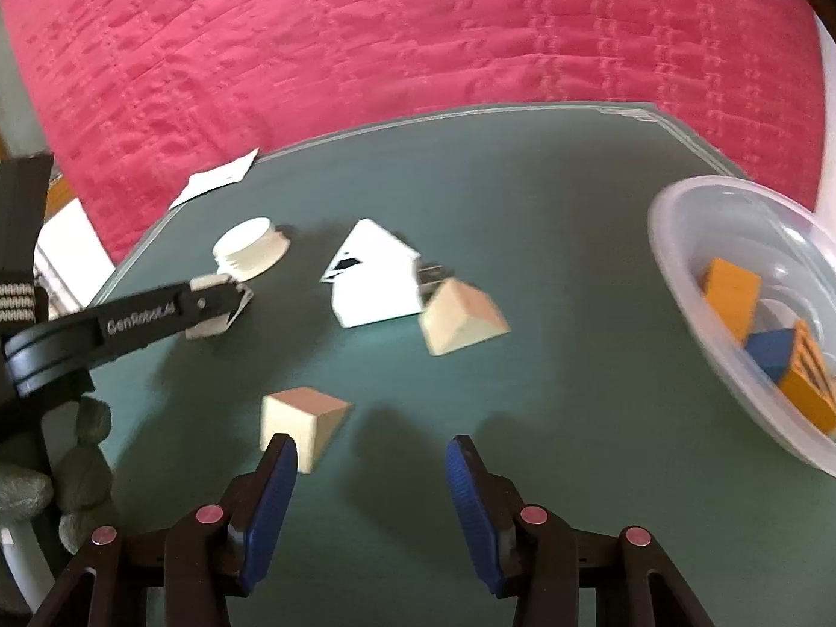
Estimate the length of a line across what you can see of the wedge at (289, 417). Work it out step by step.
Actual size ≈ 3.6 cm
Opposite edges: (262, 402), (331, 441)
Apparent size = √((331 - 262)² + (441 - 402)²) = 79 px
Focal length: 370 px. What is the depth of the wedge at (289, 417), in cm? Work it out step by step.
Depth = focal length · actual size / apparent size = 370 · 3.6 / 79 = 16.9 cm
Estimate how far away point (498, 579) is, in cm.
6.1
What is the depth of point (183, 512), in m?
0.15
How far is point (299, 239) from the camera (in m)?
0.29
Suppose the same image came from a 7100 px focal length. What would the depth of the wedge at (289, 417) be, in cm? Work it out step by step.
Depth = focal length · actual size / apparent size = 7100 · 3.6 / 79 = 323.5 cm
